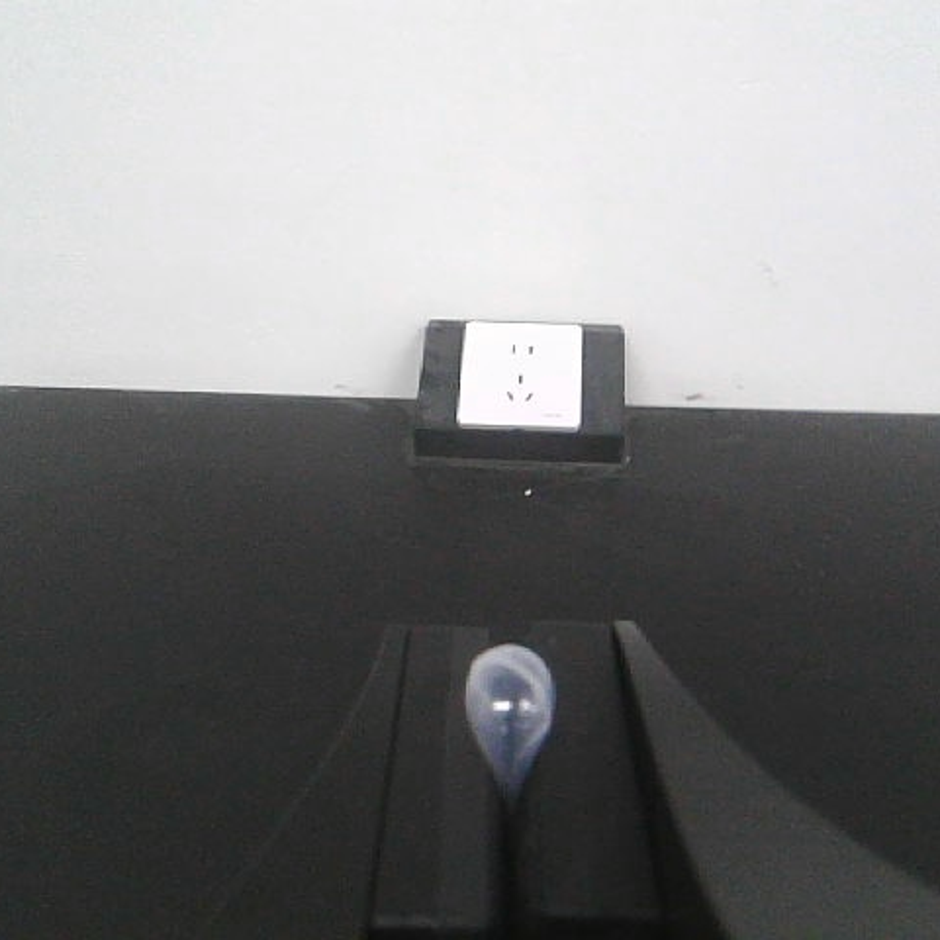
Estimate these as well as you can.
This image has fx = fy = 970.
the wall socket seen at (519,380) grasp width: 8.8 cm.
